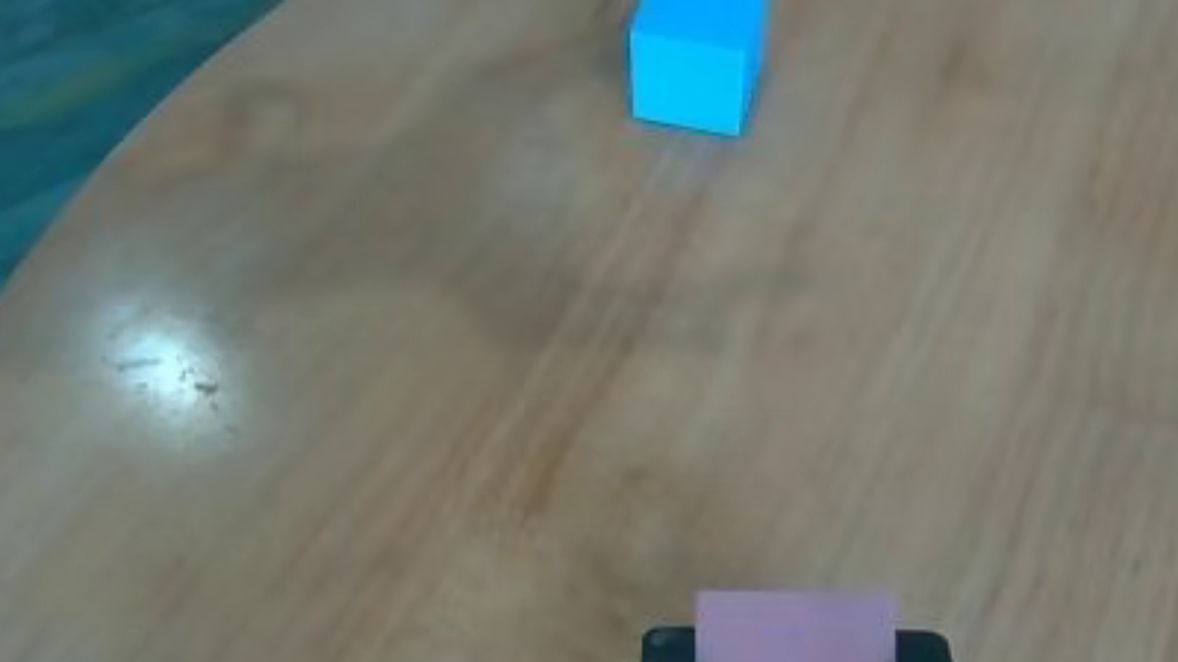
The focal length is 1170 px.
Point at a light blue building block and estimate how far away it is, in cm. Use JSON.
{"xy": [696, 36], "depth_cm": 29.4}
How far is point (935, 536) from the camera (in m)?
0.250
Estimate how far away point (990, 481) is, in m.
0.258
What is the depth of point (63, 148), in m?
1.322
